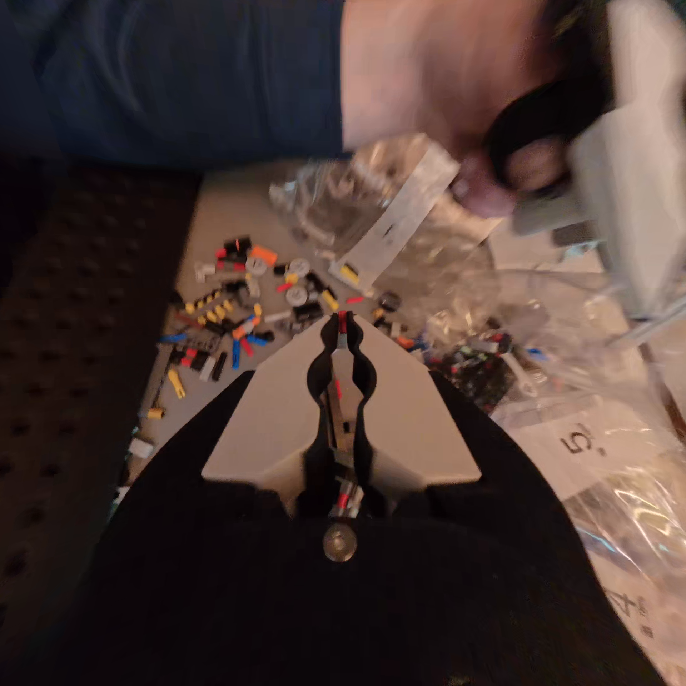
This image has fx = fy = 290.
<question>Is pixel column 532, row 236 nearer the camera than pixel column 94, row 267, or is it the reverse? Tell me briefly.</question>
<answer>Pixel column 94, row 267, by the look of it.</answer>
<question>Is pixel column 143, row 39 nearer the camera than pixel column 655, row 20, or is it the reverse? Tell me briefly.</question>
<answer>Pixel column 655, row 20, by the look of it.</answer>
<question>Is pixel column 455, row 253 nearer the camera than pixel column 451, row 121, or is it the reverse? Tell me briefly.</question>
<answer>Pixel column 451, row 121, by the look of it.</answer>
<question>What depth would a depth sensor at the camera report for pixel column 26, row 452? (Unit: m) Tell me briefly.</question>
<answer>Close to 0.160 m.</answer>
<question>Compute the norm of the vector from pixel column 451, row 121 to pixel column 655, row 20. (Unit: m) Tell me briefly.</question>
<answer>Just about 0.095 m.</answer>
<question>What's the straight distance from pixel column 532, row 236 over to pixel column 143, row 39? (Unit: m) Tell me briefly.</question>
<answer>Somewhere around 0.423 m.</answer>
